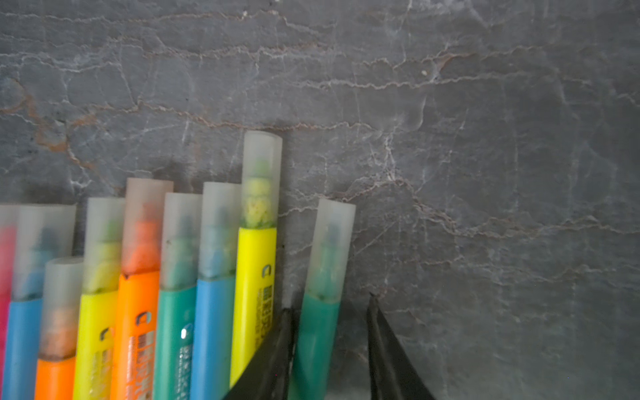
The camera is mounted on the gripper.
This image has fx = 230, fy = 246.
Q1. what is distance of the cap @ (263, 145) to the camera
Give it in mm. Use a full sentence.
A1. The cap @ (263, 145) has a depth from the camera of 88 mm.

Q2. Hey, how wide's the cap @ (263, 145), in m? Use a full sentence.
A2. The cap @ (263, 145) measures 0.014 m across.

